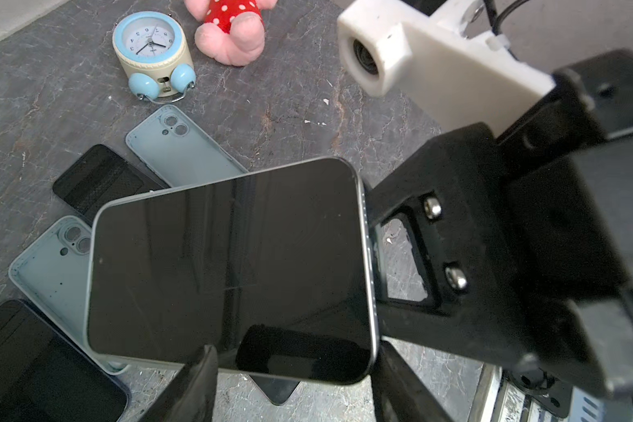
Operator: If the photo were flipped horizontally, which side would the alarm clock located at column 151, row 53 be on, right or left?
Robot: Right
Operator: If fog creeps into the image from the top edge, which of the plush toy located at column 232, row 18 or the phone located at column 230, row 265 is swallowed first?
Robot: The plush toy
